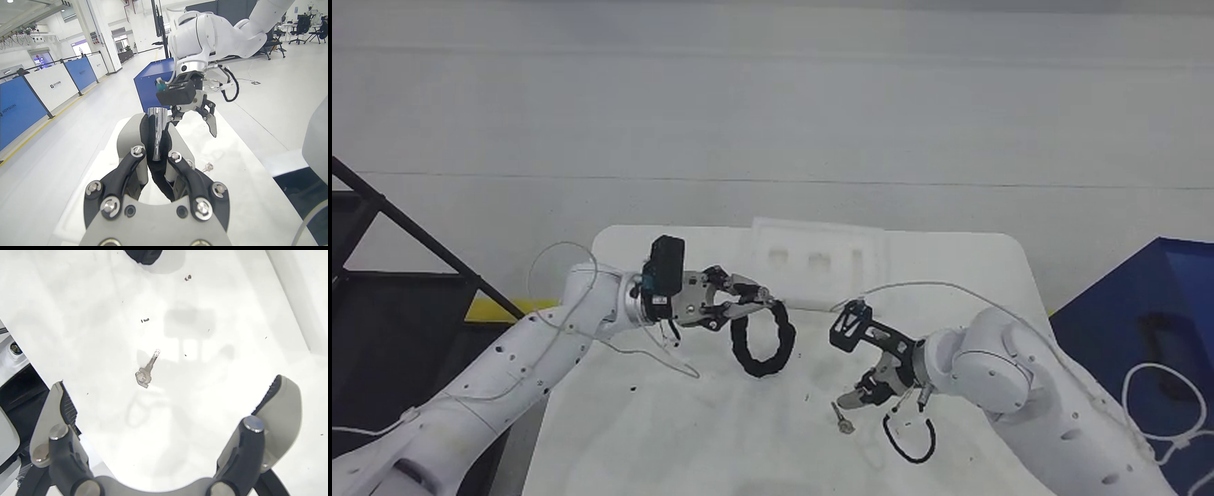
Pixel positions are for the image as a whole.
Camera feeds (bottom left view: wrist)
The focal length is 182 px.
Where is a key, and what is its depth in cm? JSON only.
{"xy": [146, 370], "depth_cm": 28.1}
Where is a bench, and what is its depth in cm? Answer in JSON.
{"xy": [77, 274], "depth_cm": 26.6}
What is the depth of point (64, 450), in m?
0.075
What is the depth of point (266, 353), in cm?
24.7
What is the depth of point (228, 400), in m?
0.271
